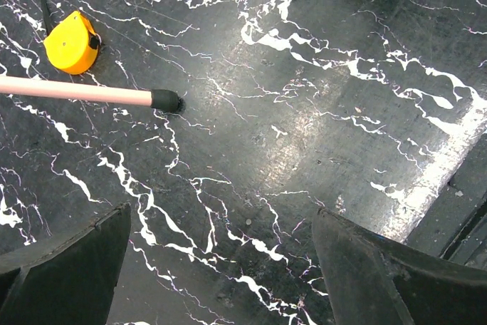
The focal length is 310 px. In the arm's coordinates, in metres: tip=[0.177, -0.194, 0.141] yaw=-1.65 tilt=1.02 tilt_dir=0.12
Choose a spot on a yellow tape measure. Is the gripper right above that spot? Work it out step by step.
Yellow tape measure: pixel (72, 42)
Where the gripper would land: (266, 209)
Error right in the image ≈ -0.204 m
Error up in the image ≈ 0.178 m
Image right, in the arm's axes = (cos(yaw), sin(yaw)) = (cos(-1.65), sin(-1.65)) = (-0.079, -0.997)
Image up, in the arm's axes = (-sin(yaw), cos(yaw)) = (0.997, -0.079)
Move = error right × image right + error up × image up = -0.204 × (-0.079, -0.997) + 0.178 × (0.997, -0.079) = (0.194, 0.189) m
New position = tip + move = (0.177, -0.194) + (0.194, 0.189) = (0.371, -0.005) m
Length of the move = √(0.194² + 0.189²) = 0.271 m
Lined up (within 0.02 m)? 0.271 ≥ 0.02, so no
